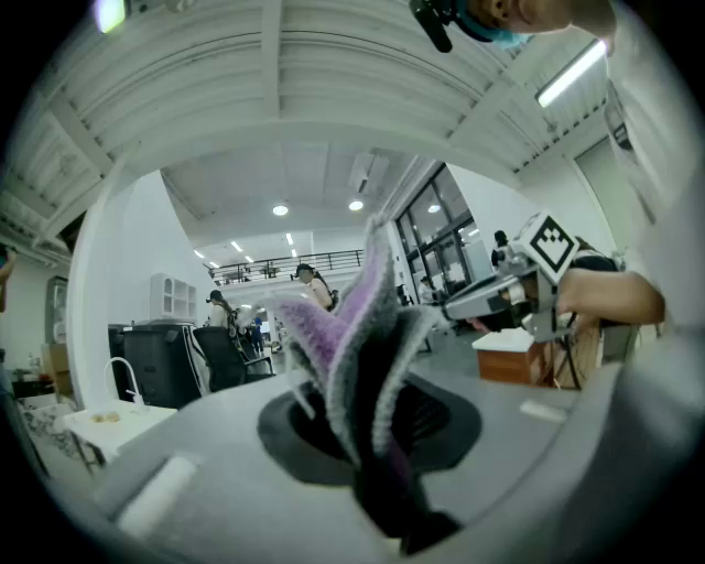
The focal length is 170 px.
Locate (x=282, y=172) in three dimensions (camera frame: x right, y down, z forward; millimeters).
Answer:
(-2603, -3555, 4649)

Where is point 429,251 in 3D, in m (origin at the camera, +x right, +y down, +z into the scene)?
(2.390, -0.988, 5.597)

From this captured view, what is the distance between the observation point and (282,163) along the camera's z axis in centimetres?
433.8

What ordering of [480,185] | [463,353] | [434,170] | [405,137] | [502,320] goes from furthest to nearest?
[434,170] → [480,185] → [463,353] → [405,137] → [502,320]

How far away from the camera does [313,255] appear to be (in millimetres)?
6862

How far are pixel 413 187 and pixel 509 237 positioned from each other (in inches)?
135.32

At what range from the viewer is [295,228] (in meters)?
6.655

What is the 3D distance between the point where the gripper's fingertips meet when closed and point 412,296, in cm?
668.8

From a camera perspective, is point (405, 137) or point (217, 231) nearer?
point (405, 137)

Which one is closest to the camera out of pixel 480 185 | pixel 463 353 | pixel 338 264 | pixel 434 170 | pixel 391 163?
pixel 463 353

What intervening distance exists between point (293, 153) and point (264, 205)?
2.466 m

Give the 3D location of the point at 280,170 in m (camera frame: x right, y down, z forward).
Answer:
(-2.630, -3.567, 4.530)

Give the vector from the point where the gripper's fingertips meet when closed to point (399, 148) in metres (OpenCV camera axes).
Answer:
(0.388, -1.428, 1.340)

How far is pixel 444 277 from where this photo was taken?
502.9 centimetres

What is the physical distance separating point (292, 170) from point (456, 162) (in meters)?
5.084

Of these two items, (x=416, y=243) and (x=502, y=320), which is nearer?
(x=502, y=320)

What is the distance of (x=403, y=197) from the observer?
5573mm

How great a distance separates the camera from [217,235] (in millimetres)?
5846

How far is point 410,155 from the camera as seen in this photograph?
4385 mm

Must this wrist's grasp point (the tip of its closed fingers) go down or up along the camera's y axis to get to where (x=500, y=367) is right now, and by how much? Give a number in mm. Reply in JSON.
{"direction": "down", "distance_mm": 554}

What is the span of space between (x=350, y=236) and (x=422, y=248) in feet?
11.189

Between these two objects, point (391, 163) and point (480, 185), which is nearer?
point (480, 185)

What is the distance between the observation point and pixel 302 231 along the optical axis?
22.596 feet

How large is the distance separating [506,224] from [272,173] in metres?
6.596

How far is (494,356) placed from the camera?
92.1 centimetres

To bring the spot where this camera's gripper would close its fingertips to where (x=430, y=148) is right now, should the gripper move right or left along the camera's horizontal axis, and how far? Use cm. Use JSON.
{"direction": "right", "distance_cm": 74.0}

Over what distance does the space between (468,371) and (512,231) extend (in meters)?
2.856
